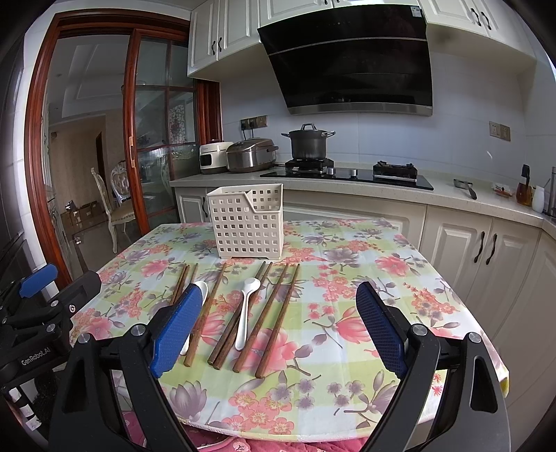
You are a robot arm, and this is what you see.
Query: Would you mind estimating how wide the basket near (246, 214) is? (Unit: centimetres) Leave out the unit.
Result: 14.9
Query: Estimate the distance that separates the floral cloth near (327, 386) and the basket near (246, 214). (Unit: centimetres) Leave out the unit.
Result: 33.5
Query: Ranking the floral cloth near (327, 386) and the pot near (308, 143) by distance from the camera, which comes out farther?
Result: pot
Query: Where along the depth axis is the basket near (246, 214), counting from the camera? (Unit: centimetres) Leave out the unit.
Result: 42.4
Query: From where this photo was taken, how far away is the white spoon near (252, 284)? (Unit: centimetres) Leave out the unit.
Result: 33.7
